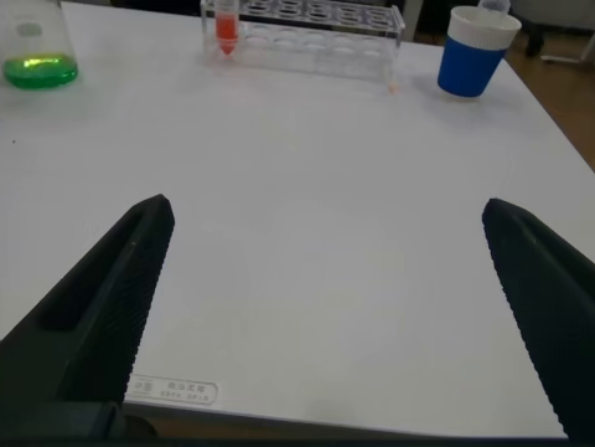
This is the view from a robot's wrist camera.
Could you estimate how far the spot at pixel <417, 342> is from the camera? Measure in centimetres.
24.8 centimetres.
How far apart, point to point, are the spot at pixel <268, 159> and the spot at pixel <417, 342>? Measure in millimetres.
208 millimetres.
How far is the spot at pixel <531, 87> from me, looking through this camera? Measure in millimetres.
2323 millimetres.
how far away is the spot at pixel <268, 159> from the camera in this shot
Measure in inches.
14.7 inches.
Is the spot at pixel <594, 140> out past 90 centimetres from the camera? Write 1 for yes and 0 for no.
1
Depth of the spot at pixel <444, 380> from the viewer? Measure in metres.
0.231 metres.
